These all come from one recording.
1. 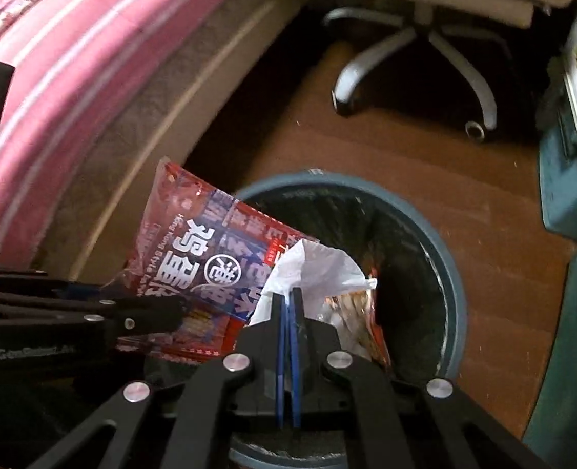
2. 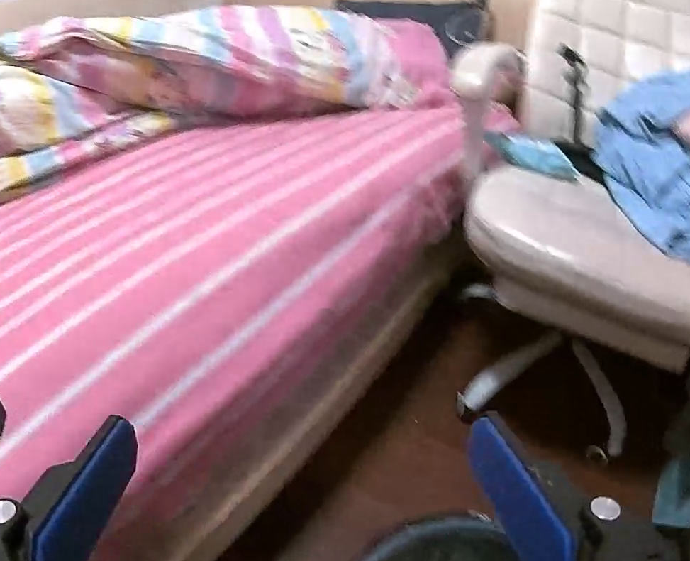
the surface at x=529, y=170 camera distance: 75.1 centimetres.
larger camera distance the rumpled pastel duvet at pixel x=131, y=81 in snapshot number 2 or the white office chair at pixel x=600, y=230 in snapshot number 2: The rumpled pastel duvet.
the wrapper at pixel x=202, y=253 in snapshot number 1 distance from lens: 16.7 centimetres.
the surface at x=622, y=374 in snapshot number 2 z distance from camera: 96.9 centimetres.
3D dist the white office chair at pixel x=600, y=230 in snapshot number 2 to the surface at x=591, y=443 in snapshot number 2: 50.9 centimetres.
